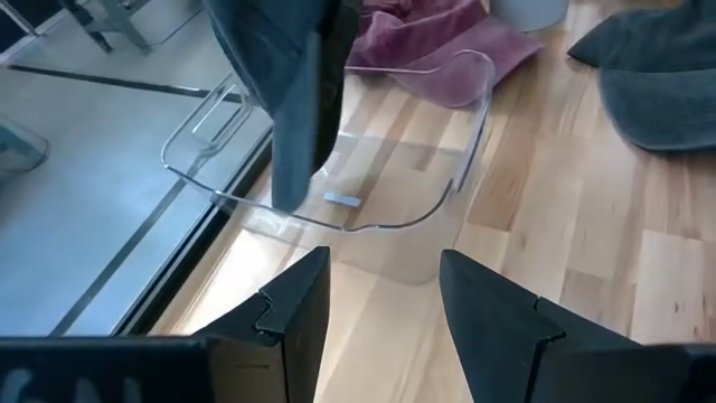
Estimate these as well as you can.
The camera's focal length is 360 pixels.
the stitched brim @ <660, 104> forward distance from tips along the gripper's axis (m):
0.22
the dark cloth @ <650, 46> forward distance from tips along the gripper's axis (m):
0.26
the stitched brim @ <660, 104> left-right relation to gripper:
right
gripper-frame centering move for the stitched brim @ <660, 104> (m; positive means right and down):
[0.24, -0.03]
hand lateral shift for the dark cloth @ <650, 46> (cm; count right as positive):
25
